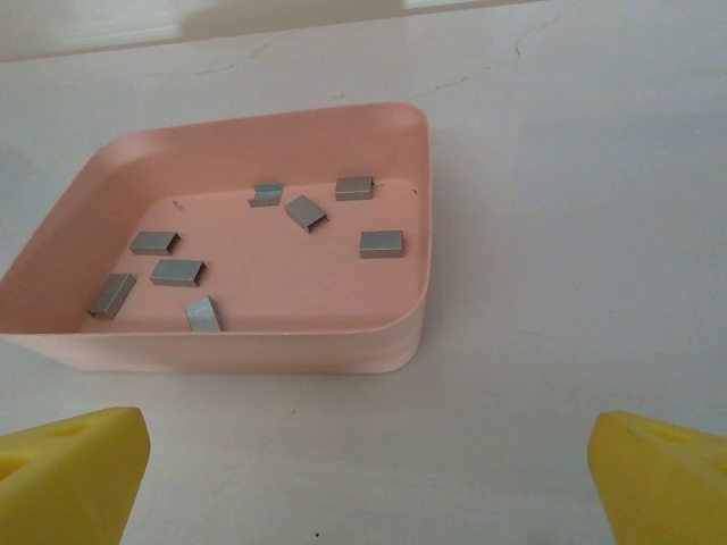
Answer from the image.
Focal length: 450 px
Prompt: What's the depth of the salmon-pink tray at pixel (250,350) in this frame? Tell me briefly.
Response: 15.8 cm or so.

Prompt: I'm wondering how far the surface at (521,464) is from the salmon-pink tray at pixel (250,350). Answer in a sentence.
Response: I'd say 10.0 cm.

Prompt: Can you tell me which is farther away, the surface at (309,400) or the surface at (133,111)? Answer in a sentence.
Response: That's the surface at (133,111).

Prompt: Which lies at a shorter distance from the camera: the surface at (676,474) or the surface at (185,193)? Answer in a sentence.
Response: The surface at (676,474) is closest.

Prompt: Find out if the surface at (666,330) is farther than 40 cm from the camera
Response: no

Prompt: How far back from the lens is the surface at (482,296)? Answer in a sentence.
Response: Its depth is about 19.1 cm.

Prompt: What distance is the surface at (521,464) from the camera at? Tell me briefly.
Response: Around 14.7 cm.

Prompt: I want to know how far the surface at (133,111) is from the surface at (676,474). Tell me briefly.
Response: ~40.7 cm

